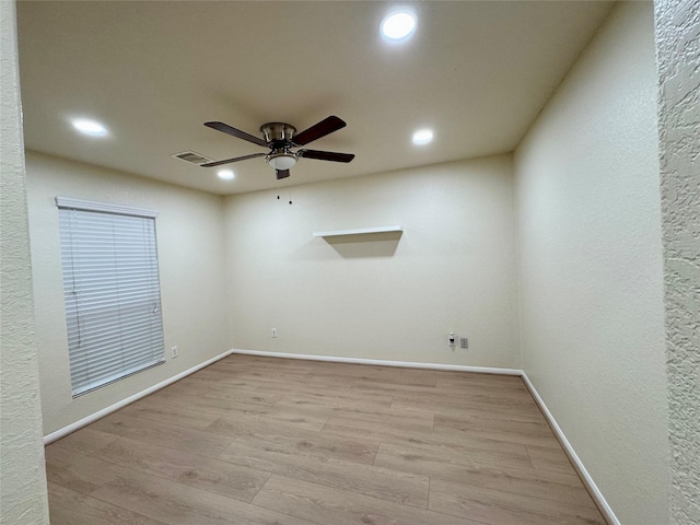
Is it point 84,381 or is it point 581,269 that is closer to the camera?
point 581,269

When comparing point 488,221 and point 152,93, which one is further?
point 488,221

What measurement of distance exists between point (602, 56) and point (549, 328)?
5.67 feet

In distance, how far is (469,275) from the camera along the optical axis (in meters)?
3.12

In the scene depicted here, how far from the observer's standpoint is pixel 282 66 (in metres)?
1.46

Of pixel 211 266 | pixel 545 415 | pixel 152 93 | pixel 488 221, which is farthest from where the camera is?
pixel 211 266

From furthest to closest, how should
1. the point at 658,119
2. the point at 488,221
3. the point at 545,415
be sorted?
1. the point at 488,221
2. the point at 545,415
3. the point at 658,119

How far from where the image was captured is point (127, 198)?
2.96 meters

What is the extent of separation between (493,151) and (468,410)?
100 inches

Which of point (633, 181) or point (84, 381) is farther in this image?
point (84, 381)

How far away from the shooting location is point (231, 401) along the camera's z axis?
277 cm

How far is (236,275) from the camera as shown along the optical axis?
4199mm

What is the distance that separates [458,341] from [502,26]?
9.27 ft

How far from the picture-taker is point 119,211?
2.86 m

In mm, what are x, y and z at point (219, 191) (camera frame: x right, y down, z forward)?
(-1879, -1014, 3967)

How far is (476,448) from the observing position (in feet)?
6.39

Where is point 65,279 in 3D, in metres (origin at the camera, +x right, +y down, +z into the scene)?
(-2.51, 0.15, 2.43)

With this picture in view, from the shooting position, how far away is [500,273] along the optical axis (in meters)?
3.04

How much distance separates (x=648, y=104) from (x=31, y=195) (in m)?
3.91

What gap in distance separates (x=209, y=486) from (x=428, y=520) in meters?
1.31

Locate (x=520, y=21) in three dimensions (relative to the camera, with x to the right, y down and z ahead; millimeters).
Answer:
(765, -1084, 1240)

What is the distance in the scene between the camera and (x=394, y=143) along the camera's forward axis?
2537 mm

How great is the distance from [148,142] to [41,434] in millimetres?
2432
